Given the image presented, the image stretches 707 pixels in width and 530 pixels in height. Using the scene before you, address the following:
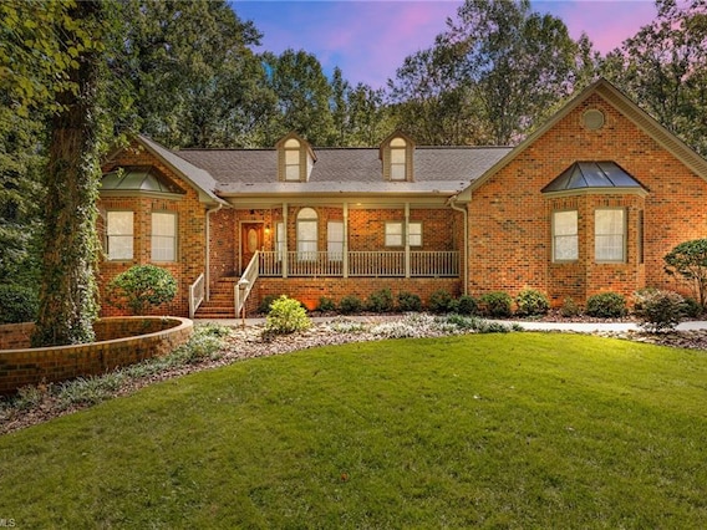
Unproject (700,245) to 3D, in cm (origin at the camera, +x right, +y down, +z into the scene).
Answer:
(991, -55, 1068)

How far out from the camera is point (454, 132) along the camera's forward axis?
28492 mm

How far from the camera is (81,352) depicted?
19.8 feet

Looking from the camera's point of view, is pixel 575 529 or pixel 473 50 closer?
pixel 575 529

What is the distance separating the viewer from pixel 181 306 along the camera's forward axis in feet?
41.5

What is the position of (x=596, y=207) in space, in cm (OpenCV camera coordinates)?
(739, -176, 1142)

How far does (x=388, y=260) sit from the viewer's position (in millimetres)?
14171

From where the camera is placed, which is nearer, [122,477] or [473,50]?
[122,477]

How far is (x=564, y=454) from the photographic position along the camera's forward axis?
3603mm

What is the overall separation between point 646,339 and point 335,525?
26.9ft

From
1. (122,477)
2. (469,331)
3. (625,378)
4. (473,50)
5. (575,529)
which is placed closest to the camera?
(575,529)

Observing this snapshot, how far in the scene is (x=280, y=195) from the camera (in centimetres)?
1376

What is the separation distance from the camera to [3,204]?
39.1 feet

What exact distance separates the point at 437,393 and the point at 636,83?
29524 mm

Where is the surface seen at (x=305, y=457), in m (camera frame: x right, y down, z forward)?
(-0.46, 1.86, 3.70)

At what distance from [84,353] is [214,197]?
778cm

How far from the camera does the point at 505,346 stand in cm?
712

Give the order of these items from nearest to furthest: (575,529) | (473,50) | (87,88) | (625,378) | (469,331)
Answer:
(575,529), (625,378), (87,88), (469,331), (473,50)

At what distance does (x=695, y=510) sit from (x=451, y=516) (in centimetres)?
188

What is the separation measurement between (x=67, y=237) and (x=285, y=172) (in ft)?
32.2

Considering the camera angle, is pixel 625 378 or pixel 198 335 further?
pixel 198 335

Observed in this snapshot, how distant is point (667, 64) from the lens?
23.6 meters

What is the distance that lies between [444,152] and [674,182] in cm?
837
